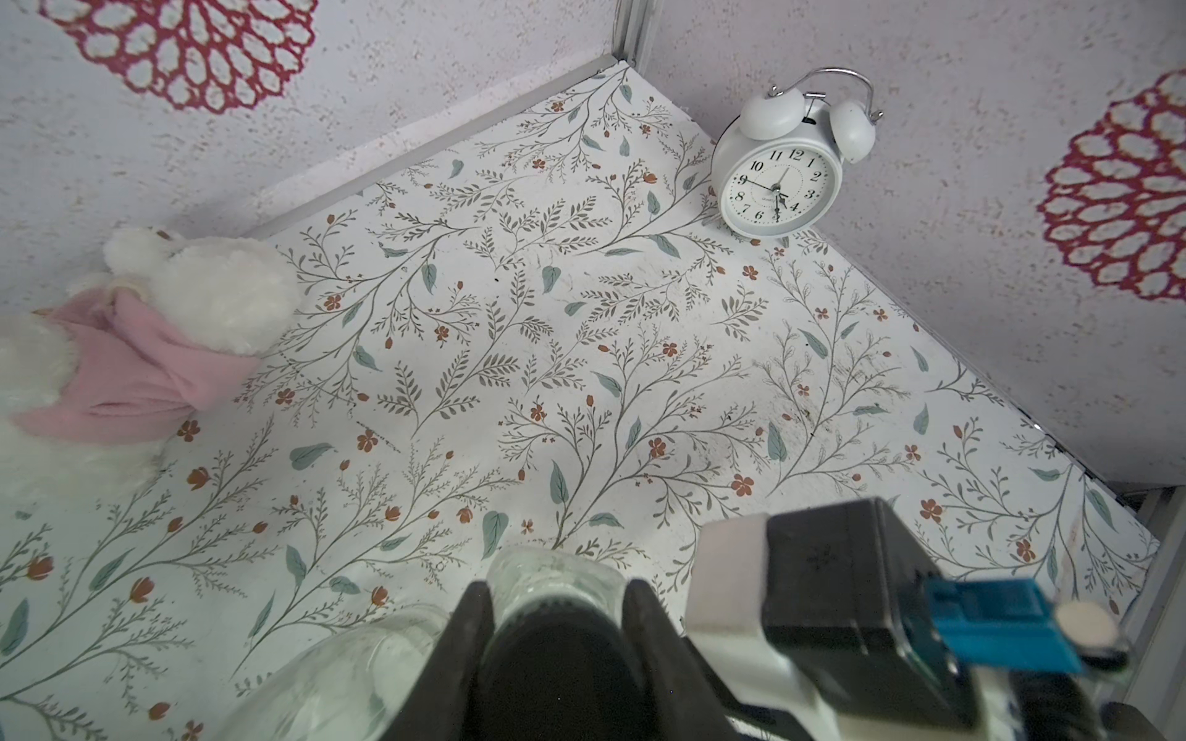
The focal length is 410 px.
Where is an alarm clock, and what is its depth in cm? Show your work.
Position in the image: (788, 145)
Edges: (741, 112), (841, 183)
Span in the image = sqrt((841 - 741)^2 + (183 - 112)^2) = 123 px
True span ≈ 10.7 cm
Depth = focal length * true span / span in the image = 410 * 10.7 / 123 = 35.7 cm
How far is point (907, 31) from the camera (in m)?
0.36
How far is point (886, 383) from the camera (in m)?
0.38
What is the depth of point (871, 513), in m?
0.08
